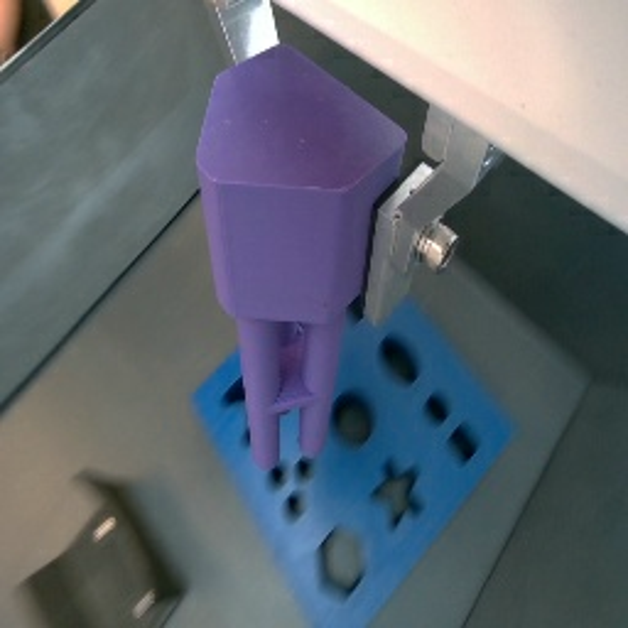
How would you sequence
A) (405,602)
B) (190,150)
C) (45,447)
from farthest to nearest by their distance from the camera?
(190,150), (45,447), (405,602)

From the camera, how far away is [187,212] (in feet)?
1.755

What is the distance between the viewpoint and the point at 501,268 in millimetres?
430

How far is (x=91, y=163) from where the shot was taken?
48.1 cm

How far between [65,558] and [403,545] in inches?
13.86

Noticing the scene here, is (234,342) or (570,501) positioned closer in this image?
(570,501)

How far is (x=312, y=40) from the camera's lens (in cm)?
47.5

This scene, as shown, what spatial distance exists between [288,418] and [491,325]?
25.0 cm

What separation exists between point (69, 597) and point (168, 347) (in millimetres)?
217

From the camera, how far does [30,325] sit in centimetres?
47.0

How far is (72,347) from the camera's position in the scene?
0.488 meters

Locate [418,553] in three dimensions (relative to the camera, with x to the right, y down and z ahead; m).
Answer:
(0.098, 0.158, 0.336)

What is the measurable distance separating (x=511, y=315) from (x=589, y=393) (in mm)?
98

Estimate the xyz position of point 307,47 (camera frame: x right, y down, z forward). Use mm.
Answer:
(1, -257, 490)

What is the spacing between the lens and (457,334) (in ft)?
1.455

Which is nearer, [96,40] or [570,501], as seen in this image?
[570,501]

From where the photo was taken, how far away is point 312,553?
1.128 ft

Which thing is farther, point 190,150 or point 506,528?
point 190,150

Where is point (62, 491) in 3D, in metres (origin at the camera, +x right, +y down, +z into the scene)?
(-0.279, 0.153, 0.433)

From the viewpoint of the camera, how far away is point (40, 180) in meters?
0.459

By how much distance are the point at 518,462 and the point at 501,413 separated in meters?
0.064

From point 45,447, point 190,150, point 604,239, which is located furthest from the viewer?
point 190,150

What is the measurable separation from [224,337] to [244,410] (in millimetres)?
104
